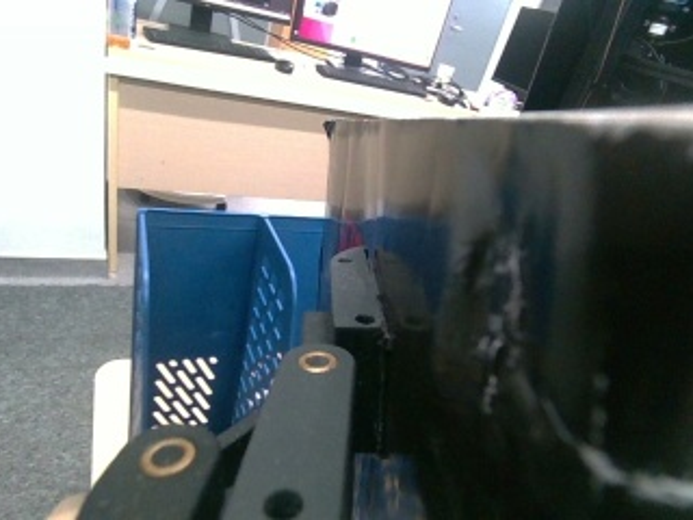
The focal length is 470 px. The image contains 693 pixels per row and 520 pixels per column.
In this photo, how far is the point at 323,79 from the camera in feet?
5.332

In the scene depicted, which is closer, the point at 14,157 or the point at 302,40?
the point at 14,157

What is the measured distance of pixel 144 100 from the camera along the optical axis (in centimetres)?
132.3

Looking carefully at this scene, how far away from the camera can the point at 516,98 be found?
2.092 metres

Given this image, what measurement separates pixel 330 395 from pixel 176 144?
1.510m

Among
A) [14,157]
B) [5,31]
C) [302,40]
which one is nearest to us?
[5,31]

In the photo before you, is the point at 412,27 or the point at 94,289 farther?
the point at 412,27

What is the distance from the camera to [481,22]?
13.204 feet

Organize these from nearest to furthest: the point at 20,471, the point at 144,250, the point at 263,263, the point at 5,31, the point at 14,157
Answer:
the point at 144,250 → the point at 263,263 → the point at 20,471 → the point at 5,31 → the point at 14,157

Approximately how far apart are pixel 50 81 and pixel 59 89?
0.027 m

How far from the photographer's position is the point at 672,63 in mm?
1449

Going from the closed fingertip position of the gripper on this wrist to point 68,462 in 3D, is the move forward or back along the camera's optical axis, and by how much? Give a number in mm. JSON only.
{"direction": "forward", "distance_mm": 881}

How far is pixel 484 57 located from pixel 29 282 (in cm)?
394.3

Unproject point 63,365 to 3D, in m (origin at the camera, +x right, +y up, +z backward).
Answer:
(-0.751, -0.279, -1.210)

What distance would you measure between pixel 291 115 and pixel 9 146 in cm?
81.0

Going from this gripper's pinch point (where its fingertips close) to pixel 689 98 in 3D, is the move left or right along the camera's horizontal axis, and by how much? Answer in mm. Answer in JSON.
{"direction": "right", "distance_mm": 991}

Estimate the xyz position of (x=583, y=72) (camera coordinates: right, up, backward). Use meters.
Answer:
(0.748, 0.592, -1.498)

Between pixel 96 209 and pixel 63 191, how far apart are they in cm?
10.3

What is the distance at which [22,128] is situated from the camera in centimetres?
123.5

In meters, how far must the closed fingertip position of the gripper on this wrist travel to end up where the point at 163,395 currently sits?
0.334

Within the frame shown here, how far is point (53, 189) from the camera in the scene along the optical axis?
1.353 metres

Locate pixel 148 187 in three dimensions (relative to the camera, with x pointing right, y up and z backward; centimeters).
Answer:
(-63.6, 23.3, -147.6)

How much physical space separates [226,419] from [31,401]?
3.102 feet

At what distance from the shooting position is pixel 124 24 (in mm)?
1275

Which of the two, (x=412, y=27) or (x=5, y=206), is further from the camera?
(x=412, y=27)

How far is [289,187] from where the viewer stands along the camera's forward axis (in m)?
1.663

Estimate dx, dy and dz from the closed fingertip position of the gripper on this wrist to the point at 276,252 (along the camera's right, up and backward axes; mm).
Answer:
(-52, 11, -188)
